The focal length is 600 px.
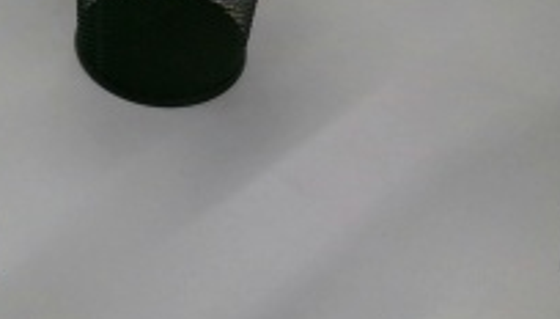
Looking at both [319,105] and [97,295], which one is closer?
[97,295]

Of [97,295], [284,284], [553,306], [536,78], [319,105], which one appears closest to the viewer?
[97,295]

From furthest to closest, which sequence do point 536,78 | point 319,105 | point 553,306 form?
1. point 536,78
2. point 319,105
3. point 553,306

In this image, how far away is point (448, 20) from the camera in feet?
1.199

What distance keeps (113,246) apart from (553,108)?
0.247m

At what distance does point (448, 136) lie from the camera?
30.2 centimetres

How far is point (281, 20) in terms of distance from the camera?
329mm

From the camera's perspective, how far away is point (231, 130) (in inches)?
10.64

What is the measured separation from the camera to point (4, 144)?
23.7 centimetres

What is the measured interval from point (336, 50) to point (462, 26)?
0.092m

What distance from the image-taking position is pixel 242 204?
0.247 metres

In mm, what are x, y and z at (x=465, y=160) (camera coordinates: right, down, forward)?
(89, 1, 293)

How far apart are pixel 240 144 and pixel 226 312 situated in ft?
0.264

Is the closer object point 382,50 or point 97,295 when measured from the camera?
point 97,295

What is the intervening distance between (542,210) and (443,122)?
0.203 ft

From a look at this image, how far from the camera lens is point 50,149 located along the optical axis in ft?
0.790

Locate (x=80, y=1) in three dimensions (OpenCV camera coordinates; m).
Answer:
(-0.084, -0.067, 0.246)

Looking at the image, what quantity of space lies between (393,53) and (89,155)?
177mm

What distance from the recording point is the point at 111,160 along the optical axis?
24.5 centimetres

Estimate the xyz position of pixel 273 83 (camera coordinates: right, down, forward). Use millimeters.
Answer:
(-4, -37, 296)

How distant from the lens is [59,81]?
265 mm

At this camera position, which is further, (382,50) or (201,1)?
(382,50)

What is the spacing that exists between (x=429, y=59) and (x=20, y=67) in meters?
0.215
